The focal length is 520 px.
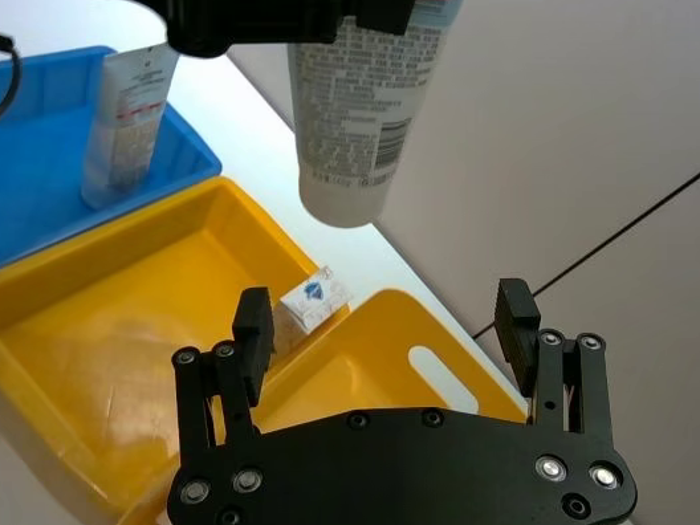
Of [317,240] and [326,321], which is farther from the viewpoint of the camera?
[317,240]

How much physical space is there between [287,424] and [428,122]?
0.333m

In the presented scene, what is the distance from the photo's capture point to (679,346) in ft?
1.535

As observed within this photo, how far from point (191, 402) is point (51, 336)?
0.322m

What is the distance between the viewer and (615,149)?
44.1 centimetres

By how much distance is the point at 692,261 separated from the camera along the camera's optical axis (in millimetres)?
433

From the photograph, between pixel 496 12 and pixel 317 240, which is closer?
pixel 496 12

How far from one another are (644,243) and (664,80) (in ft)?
0.457

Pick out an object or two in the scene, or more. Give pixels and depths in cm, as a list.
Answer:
- held tube [362,77]: 18.4 cm

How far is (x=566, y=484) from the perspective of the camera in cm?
10.3

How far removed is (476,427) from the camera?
117mm

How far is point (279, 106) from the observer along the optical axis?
668 millimetres

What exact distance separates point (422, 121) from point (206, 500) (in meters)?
0.498

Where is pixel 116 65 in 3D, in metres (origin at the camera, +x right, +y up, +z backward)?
(-0.152, 0.128, -0.337)

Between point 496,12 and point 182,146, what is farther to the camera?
point 182,146

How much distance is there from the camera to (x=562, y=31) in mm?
429

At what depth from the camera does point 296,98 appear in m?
0.207

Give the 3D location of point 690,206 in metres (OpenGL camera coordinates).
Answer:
(0.282, 0.047, -0.420)
